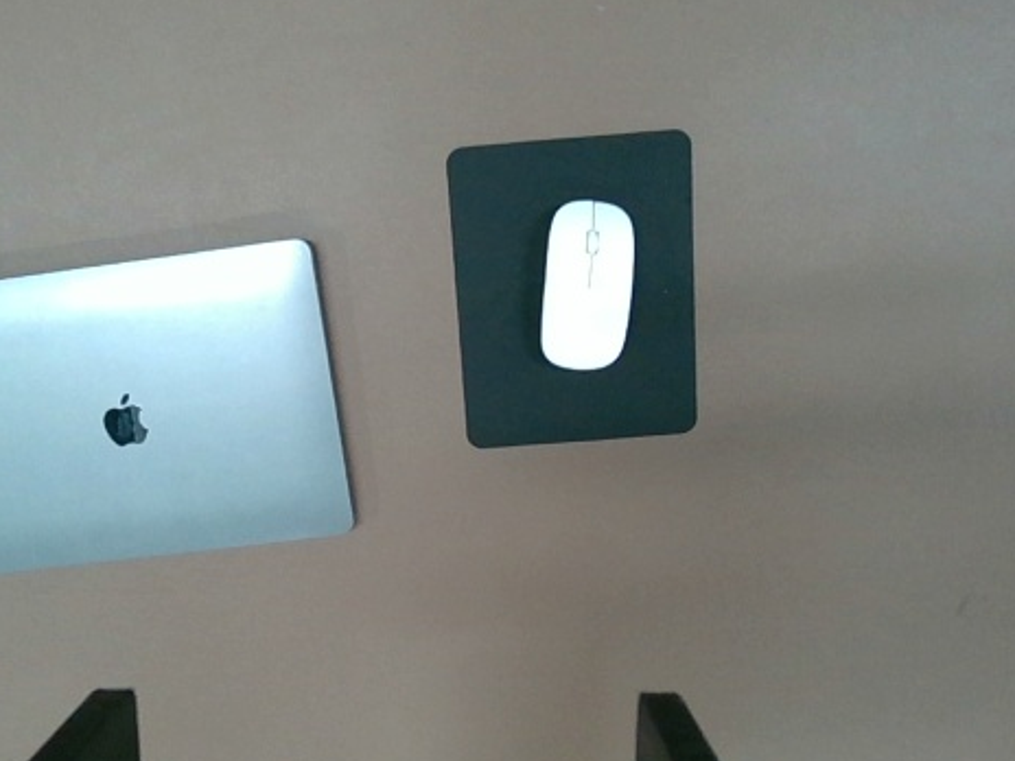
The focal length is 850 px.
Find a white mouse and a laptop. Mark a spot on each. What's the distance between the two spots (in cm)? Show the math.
White mouse: at (591, 248), depth ≈ 55.8 cm
Laptop: at (134, 407), depth ≈ 60.3 cm
Gap in the image plane ≈ 33.4 cm
Depth gap = 60.3 - 55.8 = 4.5 cm
Distance = √(gap in the image plane² + depth gap²) = √(33.4² + 4.5²) = 33.7 cm
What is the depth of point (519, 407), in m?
0.608
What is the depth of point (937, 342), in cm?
59.4
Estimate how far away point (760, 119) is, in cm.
56.4
